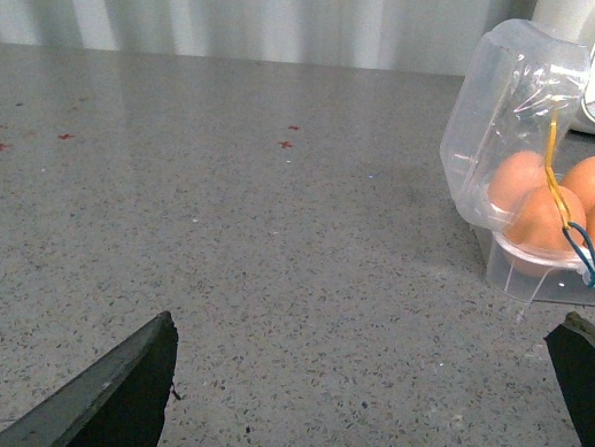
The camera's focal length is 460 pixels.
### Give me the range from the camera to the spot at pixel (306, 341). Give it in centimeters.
Approximately 22.7 cm.

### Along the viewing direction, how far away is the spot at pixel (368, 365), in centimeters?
21.4 cm, roughly.

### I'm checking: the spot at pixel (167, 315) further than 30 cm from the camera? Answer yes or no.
No.

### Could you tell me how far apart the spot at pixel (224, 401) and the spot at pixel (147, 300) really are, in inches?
3.2 in

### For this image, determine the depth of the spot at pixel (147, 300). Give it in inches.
9.9 in or so.

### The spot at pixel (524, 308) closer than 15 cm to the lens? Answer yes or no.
No.

